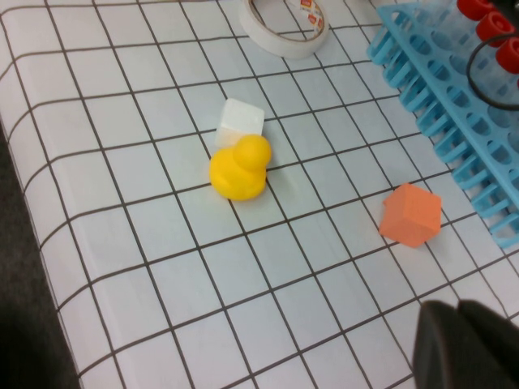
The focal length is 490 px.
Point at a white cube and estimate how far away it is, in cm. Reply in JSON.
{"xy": [241, 119], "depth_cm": 40.2}
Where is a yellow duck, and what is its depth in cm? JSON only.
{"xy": [241, 169], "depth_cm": 38.1}
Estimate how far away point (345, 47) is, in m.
0.522
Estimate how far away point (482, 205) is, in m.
0.487
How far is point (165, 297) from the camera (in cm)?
34.0
